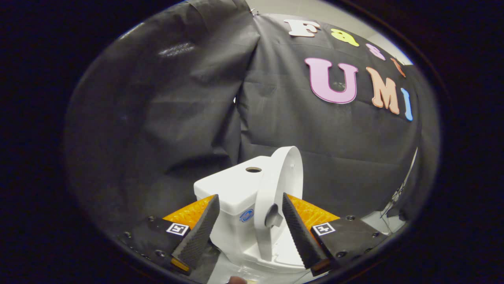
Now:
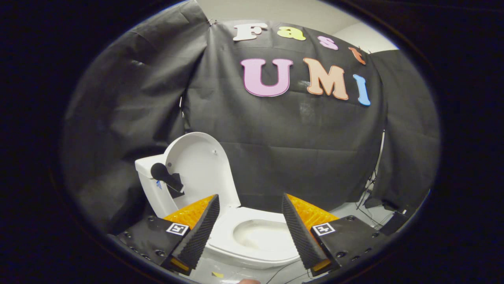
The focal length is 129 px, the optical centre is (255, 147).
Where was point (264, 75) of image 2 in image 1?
[331, 79]
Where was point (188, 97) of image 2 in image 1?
[245, 92]
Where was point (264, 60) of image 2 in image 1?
[329, 62]
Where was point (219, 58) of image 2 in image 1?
[276, 52]
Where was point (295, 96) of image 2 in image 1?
[359, 106]
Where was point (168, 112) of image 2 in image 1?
[227, 109]
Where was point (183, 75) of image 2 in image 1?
[241, 65]
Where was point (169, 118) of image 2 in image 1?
[227, 117]
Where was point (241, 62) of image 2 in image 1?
[306, 60]
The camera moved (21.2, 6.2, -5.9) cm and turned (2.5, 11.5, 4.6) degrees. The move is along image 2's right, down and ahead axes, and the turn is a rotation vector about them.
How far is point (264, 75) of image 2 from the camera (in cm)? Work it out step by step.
Match in image 1: (331, 79)
Lens distortion: too large to triangulate
Estimated depth: about 66.0 cm
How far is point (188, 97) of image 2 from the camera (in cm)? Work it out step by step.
Match in image 1: (245, 92)
Lens distortion: too large to triangulate
Estimated depth: about 67.2 cm
